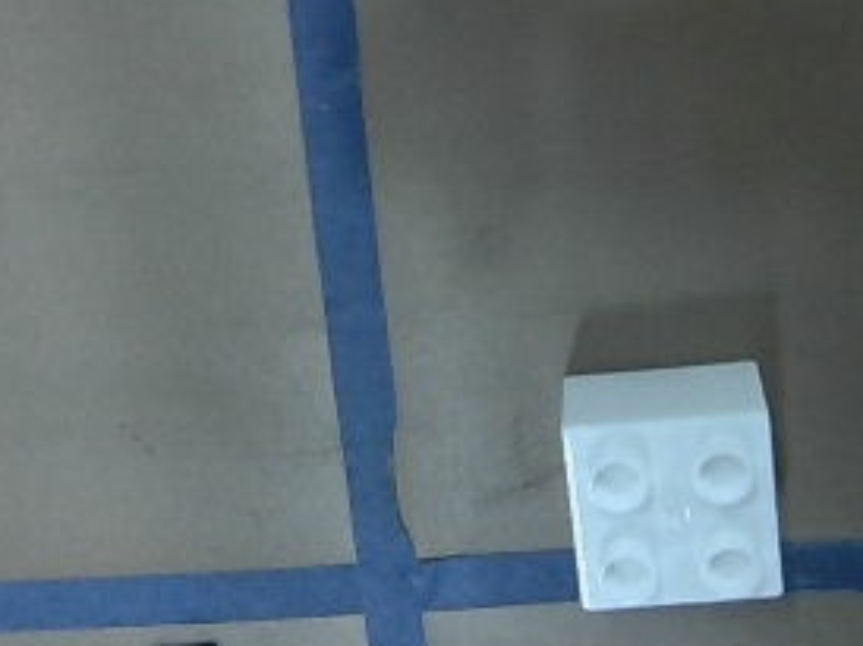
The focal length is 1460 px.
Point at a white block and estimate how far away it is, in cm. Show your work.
Pixel: (669, 445)
Edges: (660, 369), (680, 604)
Size in the image = √((680 − 660)² + (604 − 369)²) = 236 px
Actual size ≈ 3.6 cm
Depth = focal length × actual size / size in the image = 1460 × 3.6 / 236 = 22.3 cm
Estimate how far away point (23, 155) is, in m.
0.235
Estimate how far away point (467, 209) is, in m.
0.234
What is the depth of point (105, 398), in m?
0.246
